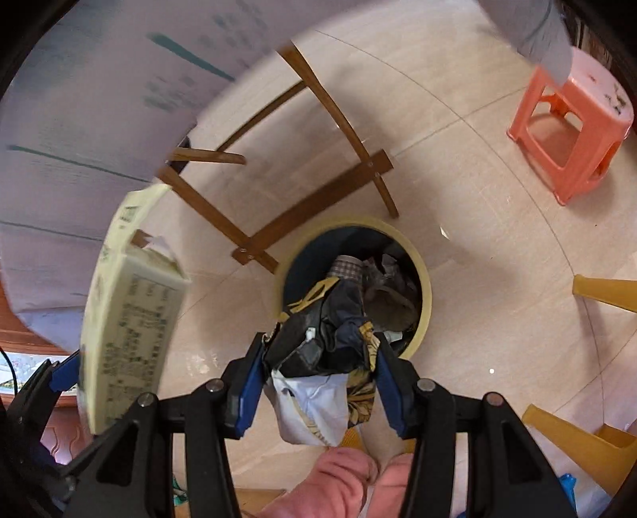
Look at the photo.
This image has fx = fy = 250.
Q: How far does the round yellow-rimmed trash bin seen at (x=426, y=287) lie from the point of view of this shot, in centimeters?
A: The round yellow-rimmed trash bin seen at (x=426, y=287) lies at roughly 29.1 cm from the camera.
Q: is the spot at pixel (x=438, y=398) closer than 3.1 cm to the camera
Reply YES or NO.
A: NO.
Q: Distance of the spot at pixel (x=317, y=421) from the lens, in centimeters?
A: The distance between the lens and the spot at pixel (x=317, y=421) is 8.7 cm.
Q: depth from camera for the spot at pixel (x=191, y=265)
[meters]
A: The camera sees the spot at pixel (x=191, y=265) at a depth of 0.899 m.
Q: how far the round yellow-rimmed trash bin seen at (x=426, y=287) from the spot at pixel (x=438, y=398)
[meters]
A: From the round yellow-rimmed trash bin seen at (x=426, y=287) to the spot at pixel (x=438, y=398) it is 0.247 m.
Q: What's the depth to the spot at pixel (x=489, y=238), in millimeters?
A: The estimated depth of the spot at pixel (x=489, y=238) from the camera is 457 mm.
